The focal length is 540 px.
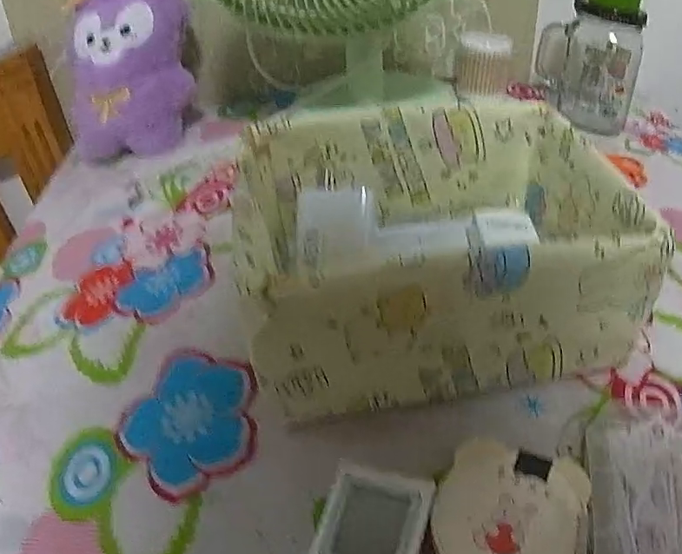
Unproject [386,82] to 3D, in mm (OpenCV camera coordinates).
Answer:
(43, -210, 542)

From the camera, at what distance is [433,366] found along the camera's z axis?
0.243 m

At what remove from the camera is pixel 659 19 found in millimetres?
541

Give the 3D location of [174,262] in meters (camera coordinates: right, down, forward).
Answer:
(-0.122, -0.015, 0.383)

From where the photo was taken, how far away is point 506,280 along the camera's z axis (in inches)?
8.17

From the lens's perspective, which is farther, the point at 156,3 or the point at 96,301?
the point at 156,3

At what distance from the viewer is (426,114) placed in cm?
32.0

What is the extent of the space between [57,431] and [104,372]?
48mm

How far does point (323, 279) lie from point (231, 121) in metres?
0.418

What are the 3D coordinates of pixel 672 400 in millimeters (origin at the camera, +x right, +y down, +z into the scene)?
(189, 61, 257)

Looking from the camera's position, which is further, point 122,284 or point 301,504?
point 122,284

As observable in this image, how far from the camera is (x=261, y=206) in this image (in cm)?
28.6

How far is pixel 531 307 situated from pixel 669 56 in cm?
58.7

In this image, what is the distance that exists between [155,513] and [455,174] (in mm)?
271

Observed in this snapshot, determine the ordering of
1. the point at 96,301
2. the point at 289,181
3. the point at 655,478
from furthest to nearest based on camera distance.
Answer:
the point at 96,301, the point at 289,181, the point at 655,478

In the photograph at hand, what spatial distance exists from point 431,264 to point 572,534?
0.442 ft

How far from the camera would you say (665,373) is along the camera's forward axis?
10.63 inches

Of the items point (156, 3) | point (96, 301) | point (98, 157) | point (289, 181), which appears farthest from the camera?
point (98, 157)

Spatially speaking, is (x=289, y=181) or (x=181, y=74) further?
(x=181, y=74)

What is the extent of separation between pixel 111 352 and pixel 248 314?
164 mm

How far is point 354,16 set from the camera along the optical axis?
1.222 feet

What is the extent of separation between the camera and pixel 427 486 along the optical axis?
8.52 inches

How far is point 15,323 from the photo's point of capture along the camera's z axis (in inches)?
14.16
